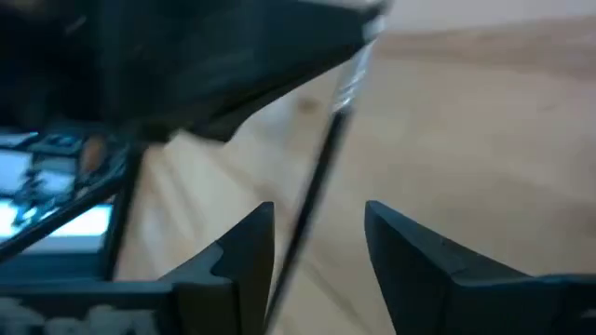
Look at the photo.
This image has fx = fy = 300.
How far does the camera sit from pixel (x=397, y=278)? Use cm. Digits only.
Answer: 8.1
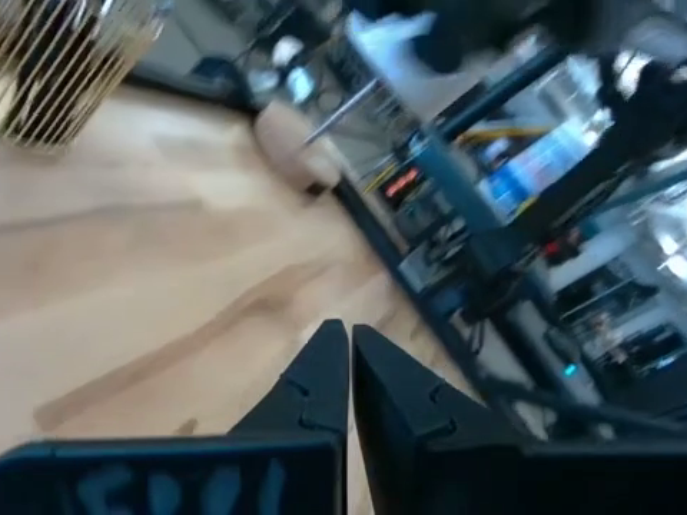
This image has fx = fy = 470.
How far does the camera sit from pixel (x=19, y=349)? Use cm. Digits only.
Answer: 20.6
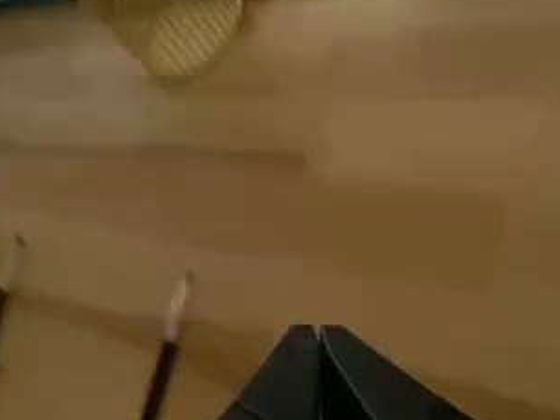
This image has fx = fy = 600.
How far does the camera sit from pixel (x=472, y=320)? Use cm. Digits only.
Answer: 22.3
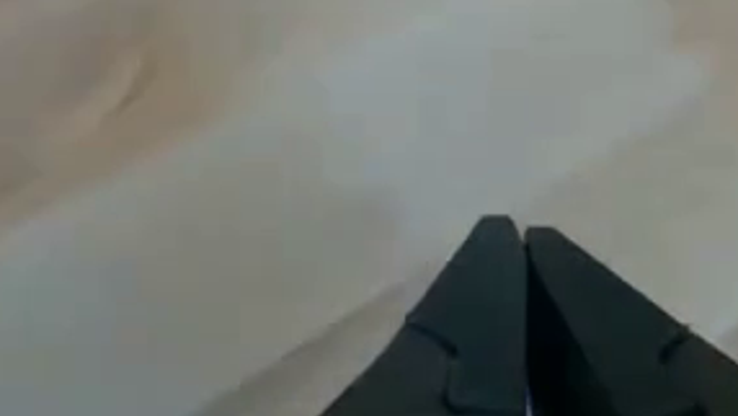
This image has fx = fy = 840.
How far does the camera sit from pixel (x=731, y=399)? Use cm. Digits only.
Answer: 6.3
